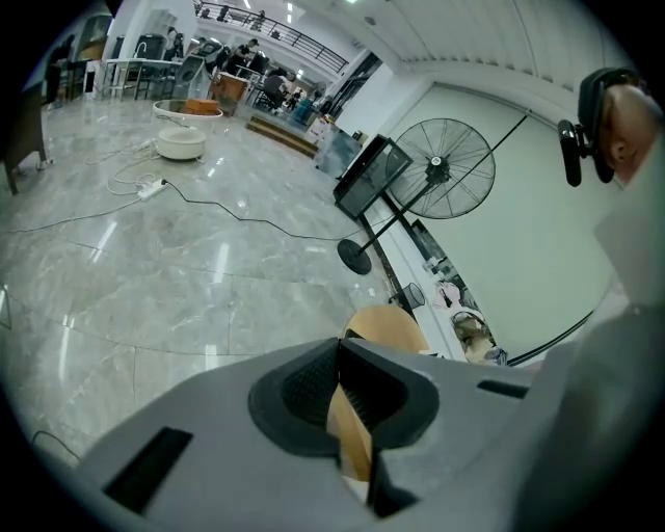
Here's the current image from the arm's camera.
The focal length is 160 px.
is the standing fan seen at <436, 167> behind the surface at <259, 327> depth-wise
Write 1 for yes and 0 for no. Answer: 1
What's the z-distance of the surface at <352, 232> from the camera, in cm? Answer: roughly 179.7 centimeters
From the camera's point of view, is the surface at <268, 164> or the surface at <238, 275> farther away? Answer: the surface at <268, 164>
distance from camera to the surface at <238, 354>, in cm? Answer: roughly 54.5 centimeters
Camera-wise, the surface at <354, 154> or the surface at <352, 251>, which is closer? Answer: the surface at <352, 251>
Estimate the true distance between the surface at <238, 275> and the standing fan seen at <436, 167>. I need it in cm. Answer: roughly 139.5 centimeters
